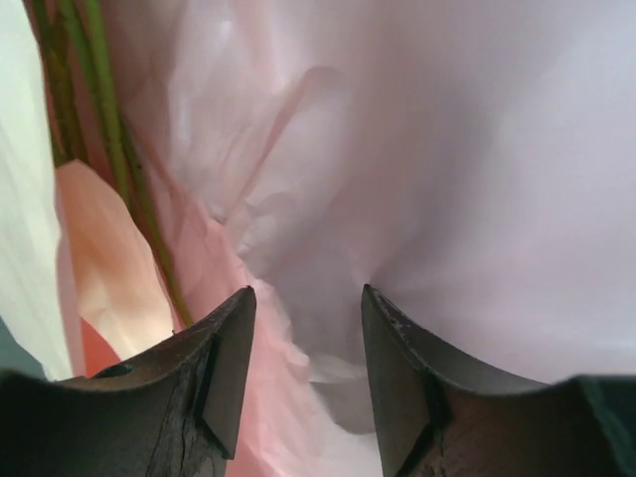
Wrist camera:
more distant: the spot at (569, 425) or the spot at (590, 85): spot at (590, 85)
proximity winner the spot at (142, 358) vs the spot at (201, 140): spot at (142, 358)
line length the spot at (144, 131) to the spot at (7, 249) (m): 0.08
farthest of the spot at (601, 38) and the spot at (144, 131): spot at (144, 131)
measured depth of the spot at (7, 249) (m): 0.18
